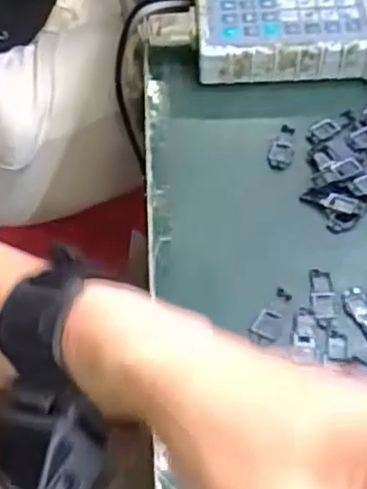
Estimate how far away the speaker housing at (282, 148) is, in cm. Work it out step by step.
Edge pixels: (288, 124), (276, 171)
Physical span ~ 3.3 cm
Apparent span = sqrt((288 - 276)**2 + (171 - 124)**2) = 49 px
Focal length ~ 670 px
Depth = focal length * physical span / apparent span = 670 * 3.3 / 49 = 45.1 cm
